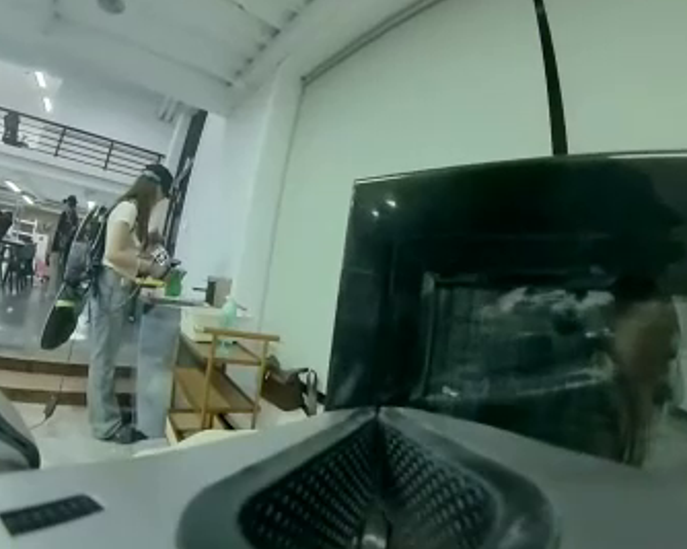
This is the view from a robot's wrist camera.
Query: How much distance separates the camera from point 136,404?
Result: I'd estimate 1.60 metres.
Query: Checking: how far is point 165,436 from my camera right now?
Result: The camera is 1.62 metres from point 165,436.
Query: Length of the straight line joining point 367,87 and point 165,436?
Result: About 2.29 metres.
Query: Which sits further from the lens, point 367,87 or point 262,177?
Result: Point 262,177 lies farther out.
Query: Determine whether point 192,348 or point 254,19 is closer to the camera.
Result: Point 192,348 is closer.
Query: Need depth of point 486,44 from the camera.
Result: 0.99 metres from the camera.
